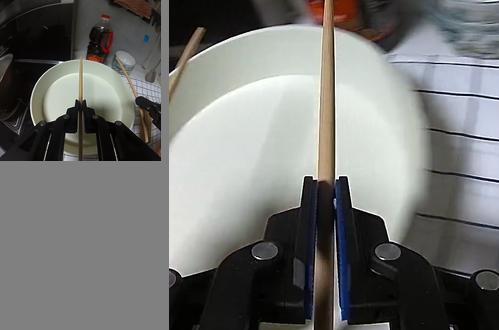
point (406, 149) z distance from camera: 24.2 cm
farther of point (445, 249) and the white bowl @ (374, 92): the white bowl @ (374, 92)
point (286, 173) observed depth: 26.9 cm
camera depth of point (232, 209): 26.5 cm
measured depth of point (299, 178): 26.4 cm
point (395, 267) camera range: 7.5 cm
